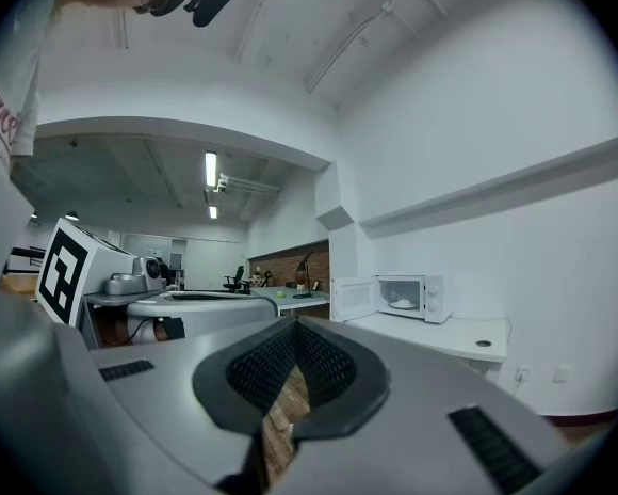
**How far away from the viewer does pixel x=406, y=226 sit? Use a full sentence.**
Pixel x=406, y=226 appears at a camera distance of 1.21 m.

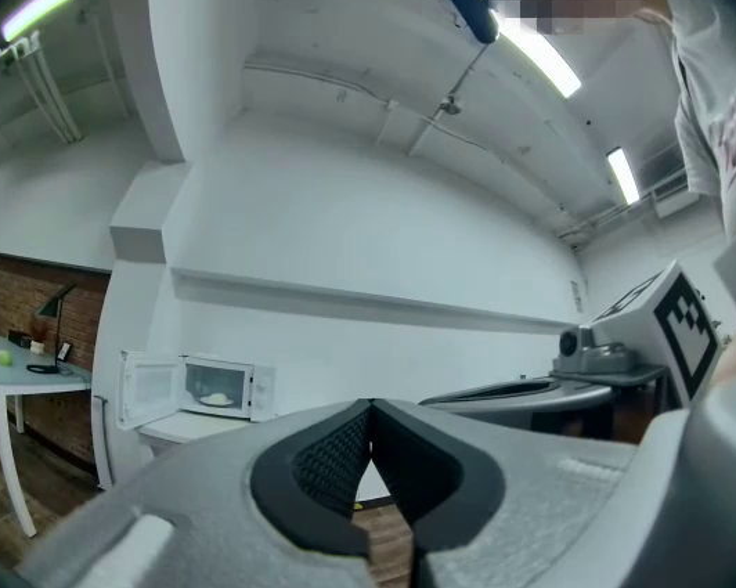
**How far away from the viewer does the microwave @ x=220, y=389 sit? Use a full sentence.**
The microwave @ x=220, y=389 appears at a camera distance of 0.81 m.

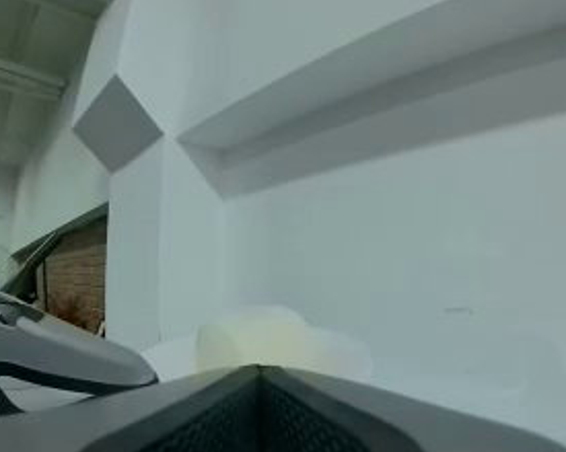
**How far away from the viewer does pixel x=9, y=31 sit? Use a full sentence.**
Pixel x=9, y=31 appears at a camera distance of 1.99 m.

